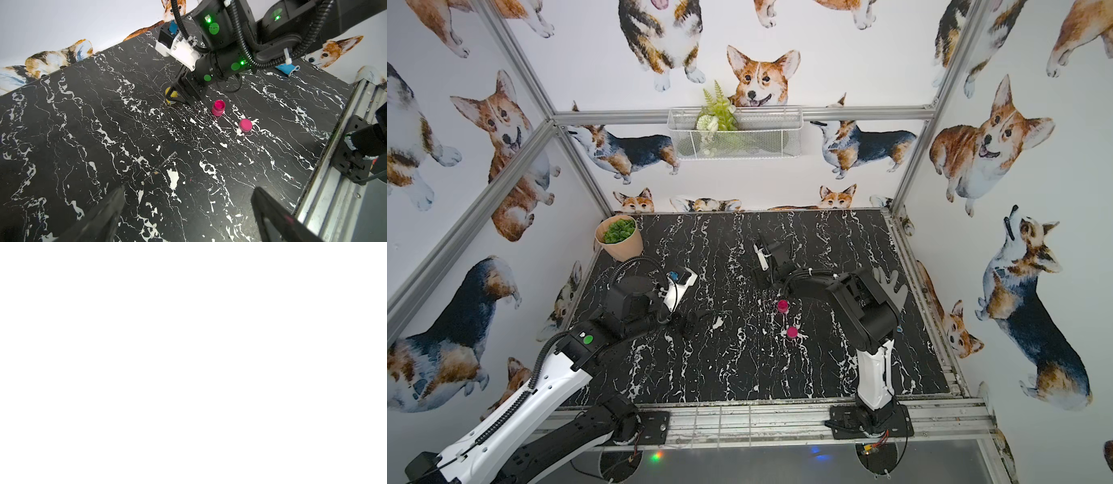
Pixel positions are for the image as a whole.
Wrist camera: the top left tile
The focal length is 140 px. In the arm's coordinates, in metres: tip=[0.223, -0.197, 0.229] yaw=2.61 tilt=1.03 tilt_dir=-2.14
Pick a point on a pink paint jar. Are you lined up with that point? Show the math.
Pink paint jar: pixel (218, 107)
Spot straight below the gripper: (182, 204)
Gap right in the image ≈ 0.092 m
Gap up in the image ≈ 0.215 m
Image right, in the arm's axes = (cos(yaw), sin(yaw)) = (cos(2.61), sin(2.61)) = (-0.862, 0.507)
Image up, in the arm's axes = (-sin(yaw), cos(yaw)) = (-0.507, -0.862)
Move = gap right × image right + gap up × image up = 0.092 × (-0.862, 0.507) + 0.215 × (-0.507, -0.862) = (-0.188, -0.139) m
Target = tip + move = (0.223, -0.197) + (-0.188, -0.139) = (0.035, -0.336) m
Length of the move = √((-0.188)² + (-0.139)²) = 0.234 m
Lined up (within 0.02 m)? 0.234 ≥ 0.02, so no
